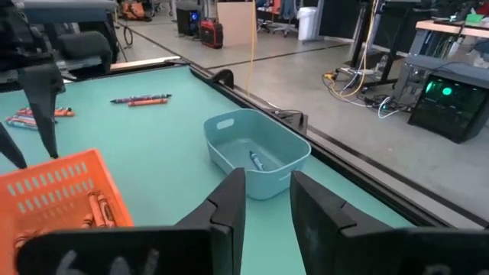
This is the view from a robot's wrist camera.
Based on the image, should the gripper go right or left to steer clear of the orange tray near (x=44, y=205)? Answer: right
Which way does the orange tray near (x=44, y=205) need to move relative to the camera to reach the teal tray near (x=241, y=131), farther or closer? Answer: farther
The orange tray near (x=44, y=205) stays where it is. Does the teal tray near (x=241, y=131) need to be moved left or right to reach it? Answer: left
